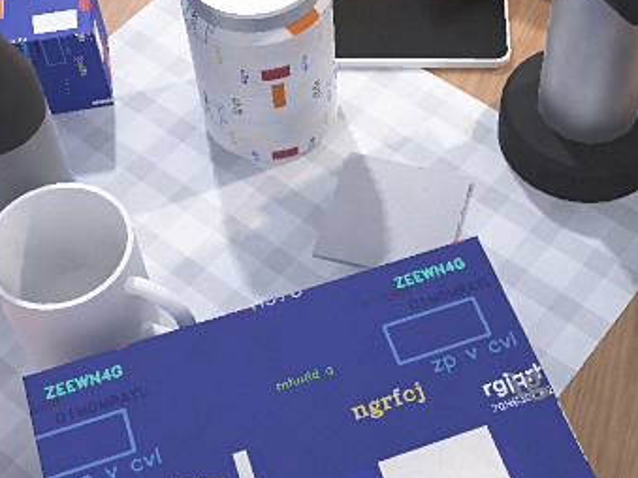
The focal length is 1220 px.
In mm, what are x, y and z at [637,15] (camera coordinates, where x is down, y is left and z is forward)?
(-115, -164, 615)

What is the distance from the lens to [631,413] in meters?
0.676

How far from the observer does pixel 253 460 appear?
23.59 inches

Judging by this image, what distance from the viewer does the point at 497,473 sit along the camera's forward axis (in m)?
0.589

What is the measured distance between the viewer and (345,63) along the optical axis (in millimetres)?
821

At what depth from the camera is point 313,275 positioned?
0.736 meters

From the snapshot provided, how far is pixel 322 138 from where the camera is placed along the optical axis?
78.6 centimetres

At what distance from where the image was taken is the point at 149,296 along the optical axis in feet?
2.126

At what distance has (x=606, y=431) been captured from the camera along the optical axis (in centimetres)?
67.1

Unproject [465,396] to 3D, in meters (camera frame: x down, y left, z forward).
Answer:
(0.079, -0.074, 0.612)

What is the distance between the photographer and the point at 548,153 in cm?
73.4
